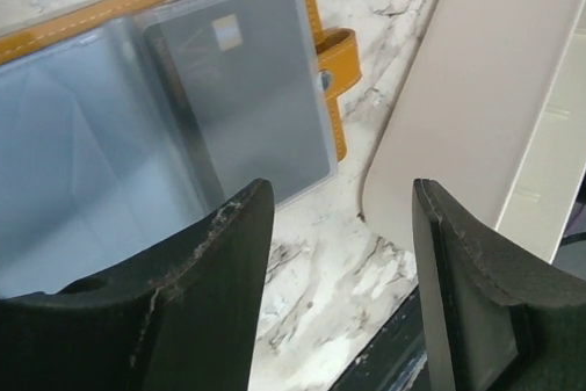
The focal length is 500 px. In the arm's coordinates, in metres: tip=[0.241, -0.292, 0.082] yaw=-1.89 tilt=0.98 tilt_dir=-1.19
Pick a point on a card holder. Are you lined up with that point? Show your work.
Card holder: pixel (65, 138)
Spot straight below the gripper: (237, 148)
Gap right in the picture ≈ -0.054 m
Gap up in the picture ≈ 0.017 m
Picture right, in the arm's axes = (cos(yaw), sin(yaw)) = (cos(-1.89), sin(-1.89)) = (-0.314, -0.949)
Picture up, in the arm's axes = (-sin(yaw), cos(yaw)) = (0.949, -0.314)
Move = gap right × picture right + gap up × picture up = -0.054 × (-0.314, -0.949) + 0.017 × (0.949, -0.314) = (0.033, 0.046) m
Target = tip + move = (0.241, -0.292) + (0.033, 0.046) = (0.274, -0.246) m
Length of the move = √(0.033² + 0.046²) = 0.057 m
Lined up (within 0.02 m)? 0.057 ≥ 0.02, so no
